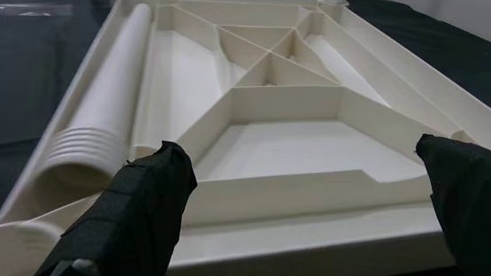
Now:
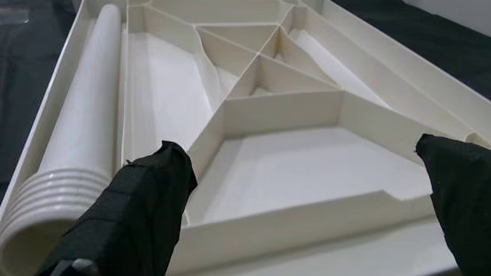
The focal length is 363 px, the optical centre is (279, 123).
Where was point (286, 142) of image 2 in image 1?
[289, 128]
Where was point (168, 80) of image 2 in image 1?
[188, 72]
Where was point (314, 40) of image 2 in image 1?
[327, 43]
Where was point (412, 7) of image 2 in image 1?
[421, 16]
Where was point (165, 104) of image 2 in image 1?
[185, 91]
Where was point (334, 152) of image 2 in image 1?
[332, 139]
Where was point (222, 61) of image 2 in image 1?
[236, 57]
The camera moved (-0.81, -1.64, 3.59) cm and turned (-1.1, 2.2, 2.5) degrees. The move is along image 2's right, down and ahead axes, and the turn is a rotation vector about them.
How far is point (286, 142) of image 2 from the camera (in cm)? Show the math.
Match in image 1: (289, 128)
Lens distortion: small
Corrected for the turn = (289, 128) rotated by (1.1, -2.2, -2.5) degrees = (275, 121)
Shift in y = 121 - 142 = -21 px
Pixels from centre = 121 - 123 = -2 px
Depth = (focal length * move down - pixels from centre * move ahead) / shift = (363 * (-1.64) - (-2) * 3.59) / (-21) = (-595.32 - (-7.18)) / (-21) = -588.14 / (-21) = 28.0 cm
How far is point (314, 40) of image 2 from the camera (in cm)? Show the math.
Match in image 1: (327, 43)
Lens distortion: small
Corrected for the turn = (327, 43) rotated by (1.1, -2.2, -2.5) degrees = (309, 34)
Shift in y = 34 - 40 = -6 px, too small to triangulate
Depth: about 46.7 cm
